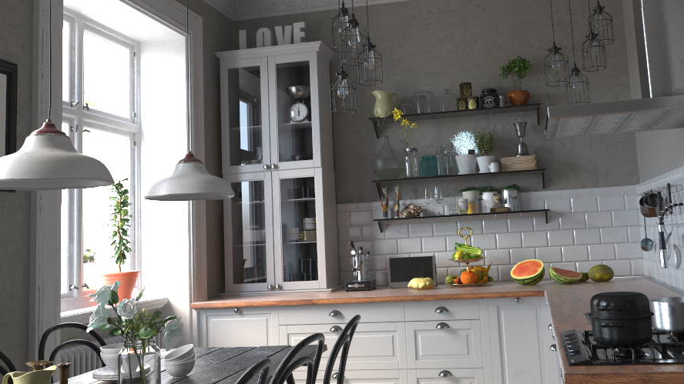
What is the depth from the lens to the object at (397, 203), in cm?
529.7
